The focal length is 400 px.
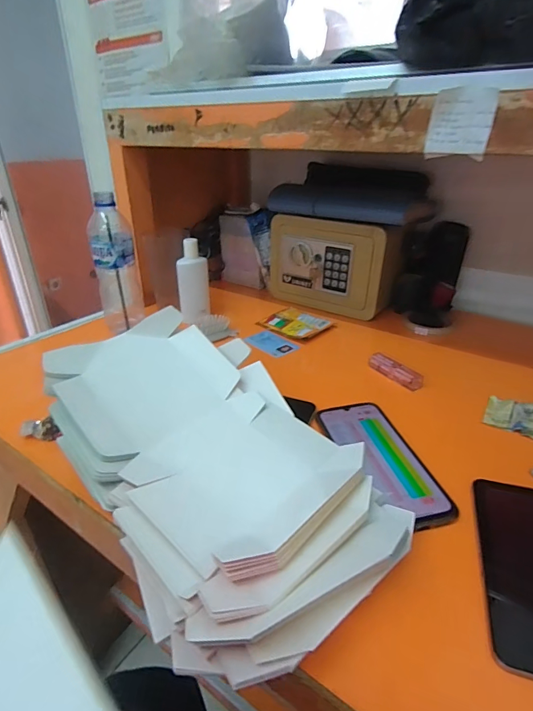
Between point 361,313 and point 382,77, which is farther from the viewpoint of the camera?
point 361,313

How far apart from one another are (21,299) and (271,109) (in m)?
2.017

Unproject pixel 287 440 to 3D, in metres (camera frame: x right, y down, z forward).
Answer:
(0.021, 0.084, 0.399)

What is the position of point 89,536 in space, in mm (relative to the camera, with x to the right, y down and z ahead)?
(-183, 188, 415)

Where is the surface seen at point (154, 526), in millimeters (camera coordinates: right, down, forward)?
(-88, 134, 313)

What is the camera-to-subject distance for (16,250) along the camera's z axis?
1941 mm

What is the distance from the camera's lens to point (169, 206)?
2.801 feet

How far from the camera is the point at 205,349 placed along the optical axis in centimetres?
48.3

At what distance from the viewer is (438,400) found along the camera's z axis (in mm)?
521

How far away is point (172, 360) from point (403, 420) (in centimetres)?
28.8

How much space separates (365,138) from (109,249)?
0.388m

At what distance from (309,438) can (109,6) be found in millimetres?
1179

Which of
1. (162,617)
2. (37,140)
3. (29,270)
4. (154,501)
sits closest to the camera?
(162,617)

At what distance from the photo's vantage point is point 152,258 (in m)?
0.726

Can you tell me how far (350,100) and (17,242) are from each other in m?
1.980

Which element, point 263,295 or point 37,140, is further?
point 37,140

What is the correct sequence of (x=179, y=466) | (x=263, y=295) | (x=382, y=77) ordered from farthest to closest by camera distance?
(x=263, y=295), (x=382, y=77), (x=179, y=466)

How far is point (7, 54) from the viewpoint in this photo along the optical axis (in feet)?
5.225

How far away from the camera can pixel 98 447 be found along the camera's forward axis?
0.366 meters

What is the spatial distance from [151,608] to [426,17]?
0.534m

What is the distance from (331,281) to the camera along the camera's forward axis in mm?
738

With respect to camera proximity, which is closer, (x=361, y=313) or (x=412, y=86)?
(x=412, y=86)

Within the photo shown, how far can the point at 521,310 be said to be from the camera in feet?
2.478
